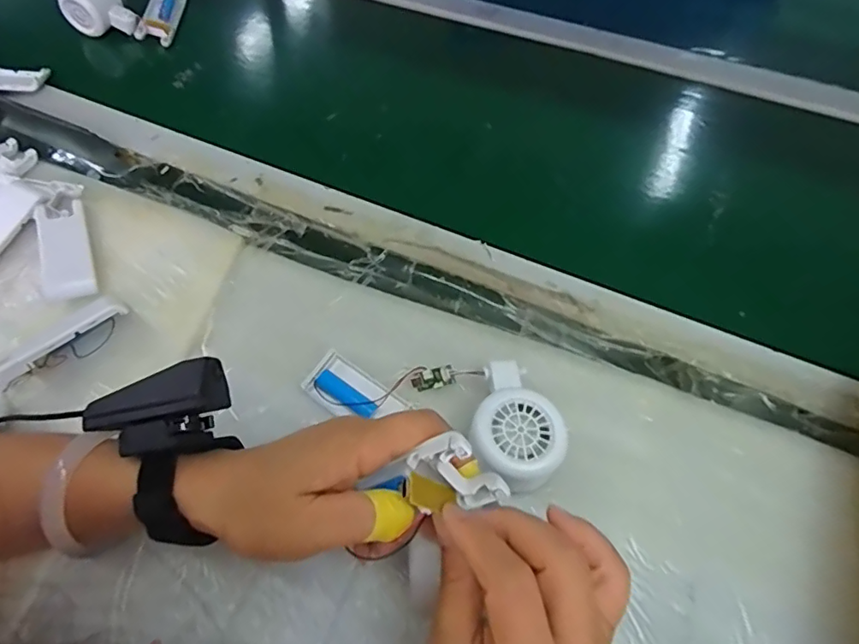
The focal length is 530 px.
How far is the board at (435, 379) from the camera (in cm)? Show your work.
Opposite edges: (410, 382), (456, 373)
Physical size ≈ 3.5 cm
Size in the image = √((456 - 410)² + (382 - 373)²) = 47 px
Depth = focal length × physical size / size in the image = 530 × 3.5 / 47 = 39.5 cm
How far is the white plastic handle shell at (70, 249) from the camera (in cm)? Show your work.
Opposite edges: (48, 203), (64, 300)
Physical size ≈ 8.4 cm
Size in the image = √((64 - 48)² + (300 - 203)²) = 98 px
Depth = focal length × physical size / size in the image = 530 × 8.4 / 98 = 45.4 cm
